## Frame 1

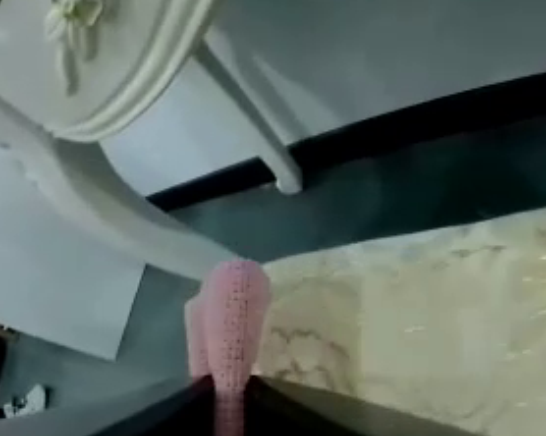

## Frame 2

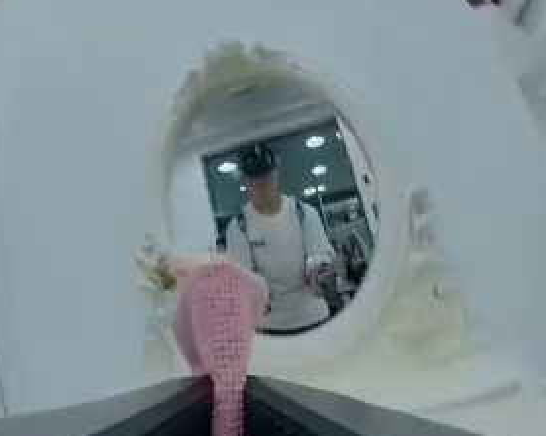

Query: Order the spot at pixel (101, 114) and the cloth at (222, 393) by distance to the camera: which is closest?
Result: The cloth at (222, 393).
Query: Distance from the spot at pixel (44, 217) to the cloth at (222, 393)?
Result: ~92.6 centimeters.
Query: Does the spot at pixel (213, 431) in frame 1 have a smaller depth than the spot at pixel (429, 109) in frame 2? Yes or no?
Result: Yes.
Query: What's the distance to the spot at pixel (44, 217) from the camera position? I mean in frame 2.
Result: ~73.6 centimeters.
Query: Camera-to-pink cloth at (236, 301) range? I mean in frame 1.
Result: ~10.3 centimeters.
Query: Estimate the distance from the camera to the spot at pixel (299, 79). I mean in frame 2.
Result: ~65.4 centimeters.
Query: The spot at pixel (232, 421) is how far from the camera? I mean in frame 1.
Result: ~9.2 centimeters.
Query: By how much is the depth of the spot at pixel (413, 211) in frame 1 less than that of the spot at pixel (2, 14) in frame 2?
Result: 46.7 centimeters.
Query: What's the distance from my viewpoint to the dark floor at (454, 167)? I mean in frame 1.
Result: ~59.8 centimeters.
